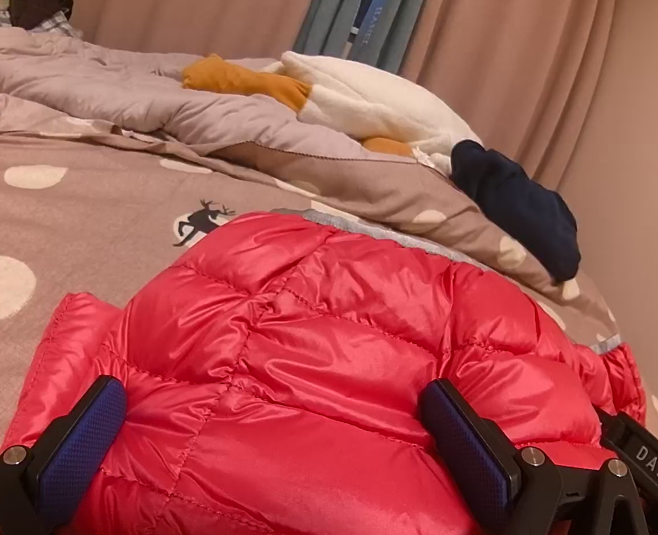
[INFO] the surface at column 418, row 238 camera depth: 48.2 centimeters
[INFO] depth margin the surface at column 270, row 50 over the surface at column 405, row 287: 92.1 centimeters
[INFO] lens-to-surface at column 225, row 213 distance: 31.9 centimeters
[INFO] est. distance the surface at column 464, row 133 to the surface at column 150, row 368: 78.6 centimeters
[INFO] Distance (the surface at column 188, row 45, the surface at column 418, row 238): 112.2 centimeters
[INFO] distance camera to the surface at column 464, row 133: 71.6 centimeters
